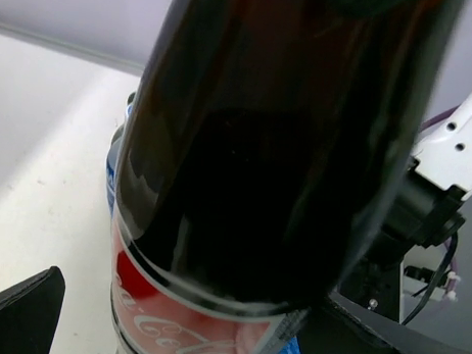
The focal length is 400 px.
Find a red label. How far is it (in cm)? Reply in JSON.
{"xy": [198, 346], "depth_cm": 10.0}
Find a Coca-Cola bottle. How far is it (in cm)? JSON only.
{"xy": [282, 96], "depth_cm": 5.7}
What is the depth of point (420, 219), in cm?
38.3
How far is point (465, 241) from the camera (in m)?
0.537
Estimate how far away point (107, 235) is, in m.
0.474
